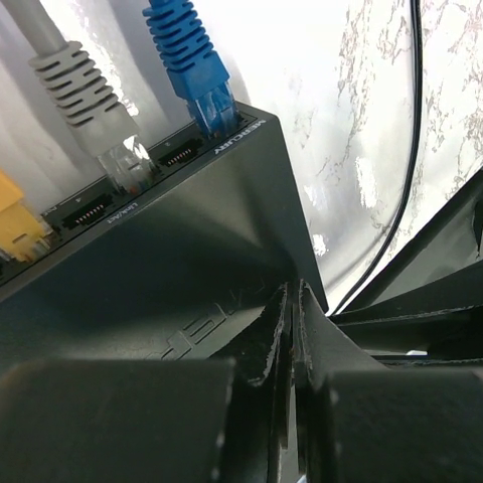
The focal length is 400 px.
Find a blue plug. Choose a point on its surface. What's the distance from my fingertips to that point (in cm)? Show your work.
Where the fingertips would meet: pixel (291, 292), depth ≈ 14.9 cm
Blue plug: pixel (196, 72), depth ≈ 9.8 cm
Forward = object depth - fingertip depth = 9.8 - 14.9 = -5.1 cm
Right of the fingertips ≈ -2.3 cm
Down from the fingertips ≈ -6.1 cm
Straight-line distance = √(forward² + right² + down²) = √((-5.1)² + (-2.3)² + (-6.1)²) = 8.3 cm
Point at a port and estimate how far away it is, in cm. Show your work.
Location: (94, 210)
Edge pixels: (67, 228), (112, 199)
Span in the image = √((112 - 67)² + (228 - 199)²) = 54 px
Real span ≈ 1.3 cm
Depth = focal length × real span / span in the image = 400 × 1.3 / 54 = 9.6 cm
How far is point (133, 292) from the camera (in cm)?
10.6
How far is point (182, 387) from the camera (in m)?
0.033
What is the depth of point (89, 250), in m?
0.093
